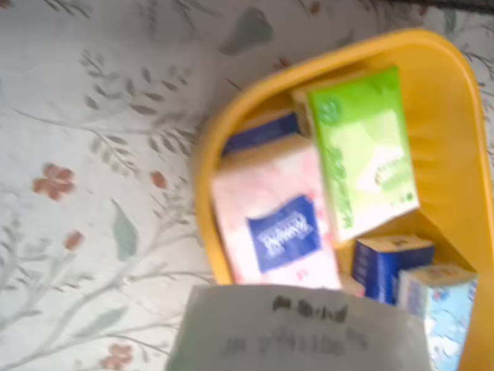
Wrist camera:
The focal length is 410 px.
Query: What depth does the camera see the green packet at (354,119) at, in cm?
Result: 19.4 centimetres
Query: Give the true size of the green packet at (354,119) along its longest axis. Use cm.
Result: 7.1 centimetres
